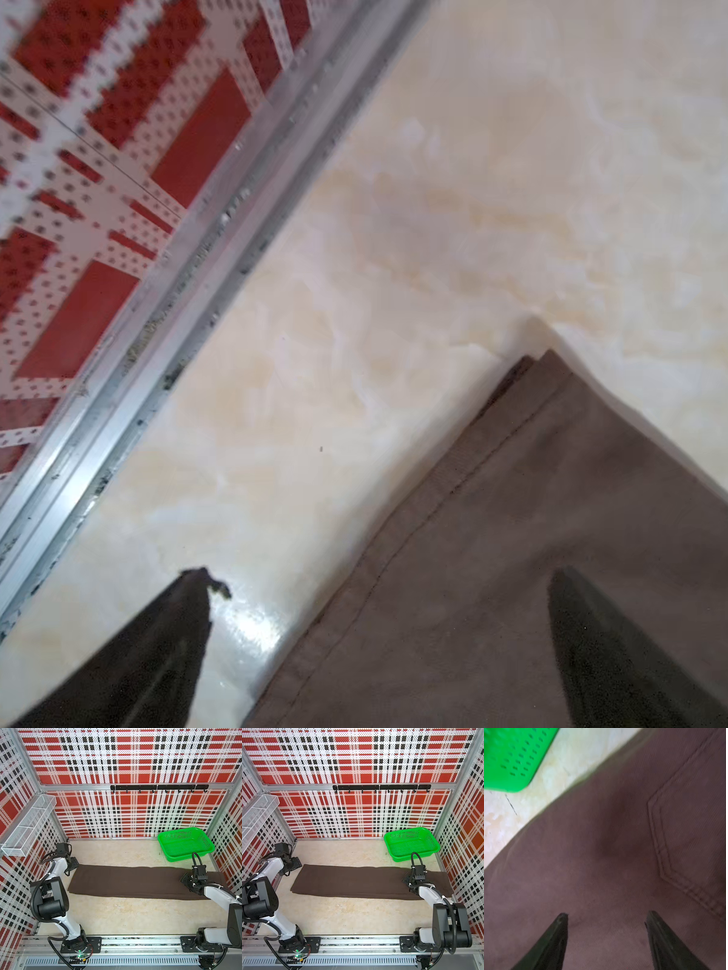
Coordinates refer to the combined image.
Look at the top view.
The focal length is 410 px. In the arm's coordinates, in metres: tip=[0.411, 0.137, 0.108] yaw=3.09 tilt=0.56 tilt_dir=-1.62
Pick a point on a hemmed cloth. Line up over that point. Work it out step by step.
Hemmed cloth: pixel (609, 535)
Going straight down, the gripper lands at: (377, 495)
Error right in the picture ≈ 0.106 m
Error up in the picture ≈ -0.018 m
Picture right, in the arm's axes = (cos(yaw), sin(yaw)) = (cos(3.09), sin(3.09)) = (-0.999, 0.052)
Picture up, in the arm's axes = (-sin(yaw), cos(yaw)) = (-0.052, -0.999)
Move = error right · picture right + error up · picture up = 0.106 · (-0.999, 0.052) + (-0.018) · (-0.052, -0.999) = (-0.105, 0.023) m
Target = tip + move = (0.411, 0.137) + (-0.105, 0.023) = (0.306, 0.160) m
Length of the move = √((-0.105)² + 0.023²) = 0.107 m
Lined up already (within 0.02 m)? 0.107 ≥ 0.02, so no
